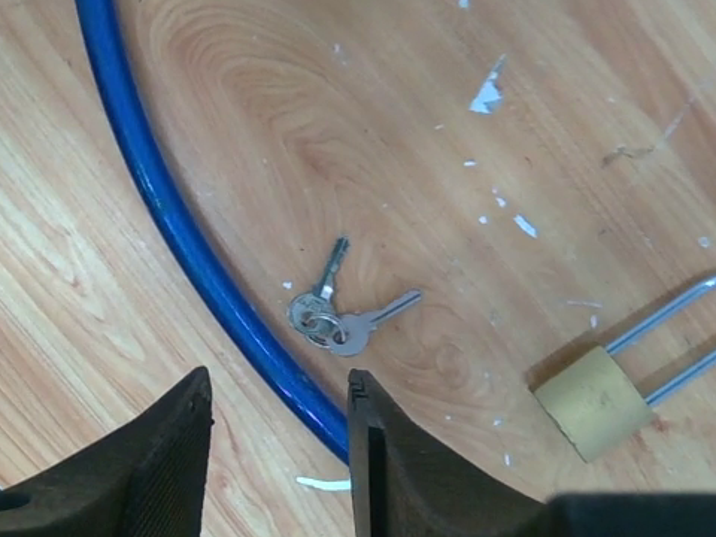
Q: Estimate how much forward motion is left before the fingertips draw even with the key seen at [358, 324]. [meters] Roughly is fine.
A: 0.05 m
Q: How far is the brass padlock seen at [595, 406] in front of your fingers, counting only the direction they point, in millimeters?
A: 22 mm
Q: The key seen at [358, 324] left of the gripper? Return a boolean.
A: false
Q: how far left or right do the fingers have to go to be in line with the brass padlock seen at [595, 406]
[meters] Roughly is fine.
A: right by 0.10 m
